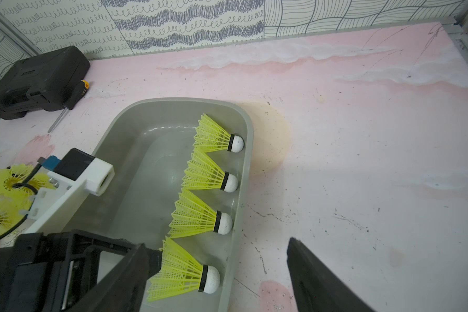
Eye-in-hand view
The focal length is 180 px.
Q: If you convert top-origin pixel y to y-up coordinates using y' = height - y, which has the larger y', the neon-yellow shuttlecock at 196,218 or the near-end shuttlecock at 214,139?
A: The near-end shuttlecock
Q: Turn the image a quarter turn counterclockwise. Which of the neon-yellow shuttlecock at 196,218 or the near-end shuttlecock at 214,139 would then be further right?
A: The neon-yellow shuttlecock
